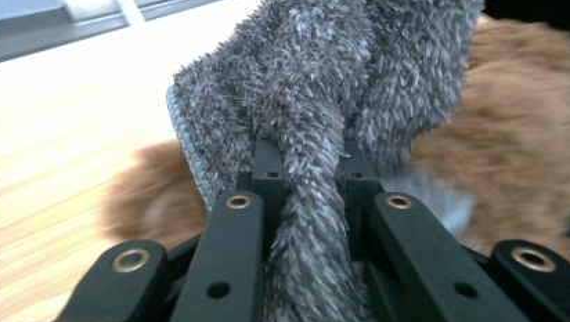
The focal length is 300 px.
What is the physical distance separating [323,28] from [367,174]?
2.06 inches

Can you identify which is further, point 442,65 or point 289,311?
point 442,65

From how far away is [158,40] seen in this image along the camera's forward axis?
344 millimetres

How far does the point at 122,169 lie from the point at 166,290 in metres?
0.213

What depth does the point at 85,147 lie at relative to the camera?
25.4cm

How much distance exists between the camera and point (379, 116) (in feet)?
0.350

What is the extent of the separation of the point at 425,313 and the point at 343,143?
2.19 inches

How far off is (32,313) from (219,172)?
173mm

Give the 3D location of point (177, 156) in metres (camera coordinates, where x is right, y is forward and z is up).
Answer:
(-0.090, 0.253, 0.003)

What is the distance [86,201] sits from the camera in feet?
0.740

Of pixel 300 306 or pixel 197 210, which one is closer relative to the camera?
pixel 300 306

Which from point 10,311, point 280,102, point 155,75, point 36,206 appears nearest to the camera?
point 280,102

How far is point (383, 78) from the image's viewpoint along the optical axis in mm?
106

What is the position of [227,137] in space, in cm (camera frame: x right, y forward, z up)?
(-2.1, 11.1, 0.9)

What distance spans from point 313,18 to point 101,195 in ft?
0.691

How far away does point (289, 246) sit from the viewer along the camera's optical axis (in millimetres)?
76

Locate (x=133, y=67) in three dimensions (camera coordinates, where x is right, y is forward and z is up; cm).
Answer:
(-16.0, 31.6, 10.0)

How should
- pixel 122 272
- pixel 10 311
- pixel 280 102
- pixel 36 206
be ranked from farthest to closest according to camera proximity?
pixel 36 206 → pixel 10 311 → pixel 280 102 → pixel 122 272

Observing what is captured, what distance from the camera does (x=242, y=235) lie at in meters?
0.063

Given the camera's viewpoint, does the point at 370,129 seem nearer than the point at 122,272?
No

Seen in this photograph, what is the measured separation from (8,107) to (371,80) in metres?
0.331

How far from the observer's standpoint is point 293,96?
95 millimetres

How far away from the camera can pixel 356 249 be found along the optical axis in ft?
0.273
